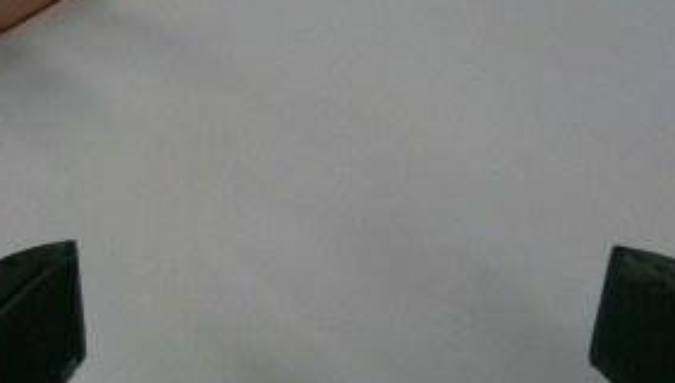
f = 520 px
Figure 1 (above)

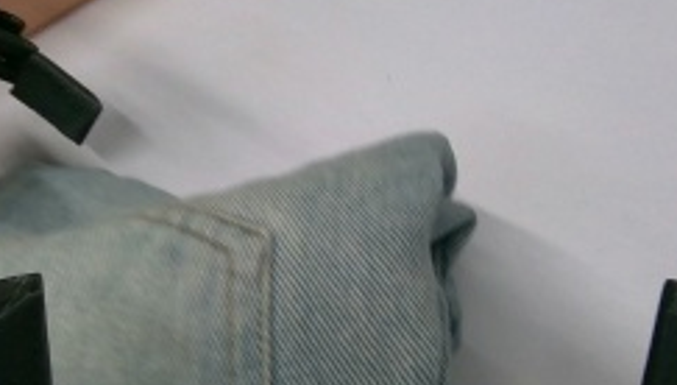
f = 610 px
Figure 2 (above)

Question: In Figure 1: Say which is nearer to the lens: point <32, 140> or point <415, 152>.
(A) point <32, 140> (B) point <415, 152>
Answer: B

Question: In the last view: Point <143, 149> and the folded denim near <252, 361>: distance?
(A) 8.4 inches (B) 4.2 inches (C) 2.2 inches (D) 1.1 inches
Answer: A

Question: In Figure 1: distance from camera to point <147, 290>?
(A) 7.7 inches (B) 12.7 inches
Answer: A

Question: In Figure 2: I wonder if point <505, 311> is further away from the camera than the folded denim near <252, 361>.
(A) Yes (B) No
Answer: A

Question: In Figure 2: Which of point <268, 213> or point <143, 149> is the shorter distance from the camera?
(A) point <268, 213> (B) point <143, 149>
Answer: A

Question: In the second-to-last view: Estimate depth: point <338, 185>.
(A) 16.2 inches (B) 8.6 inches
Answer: B

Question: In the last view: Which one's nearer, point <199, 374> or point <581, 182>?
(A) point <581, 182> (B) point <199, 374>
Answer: B

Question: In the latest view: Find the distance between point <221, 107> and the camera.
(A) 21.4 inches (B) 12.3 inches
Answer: B

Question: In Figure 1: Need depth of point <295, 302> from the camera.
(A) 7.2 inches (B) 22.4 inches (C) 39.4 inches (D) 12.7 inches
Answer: A

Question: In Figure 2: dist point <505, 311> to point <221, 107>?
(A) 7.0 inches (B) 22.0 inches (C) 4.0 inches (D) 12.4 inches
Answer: A

